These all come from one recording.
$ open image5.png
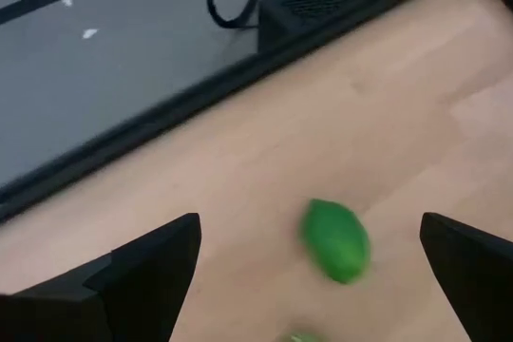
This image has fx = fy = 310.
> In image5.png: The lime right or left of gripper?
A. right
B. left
A.
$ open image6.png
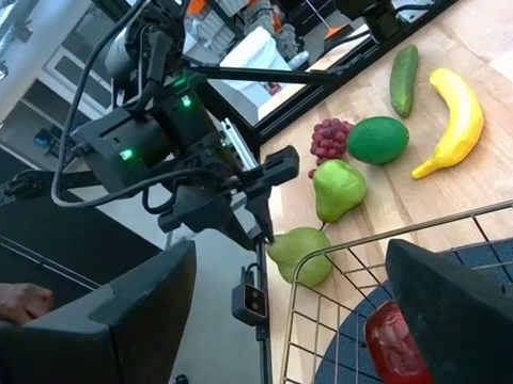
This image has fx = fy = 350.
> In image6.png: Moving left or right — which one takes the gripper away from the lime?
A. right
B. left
B.
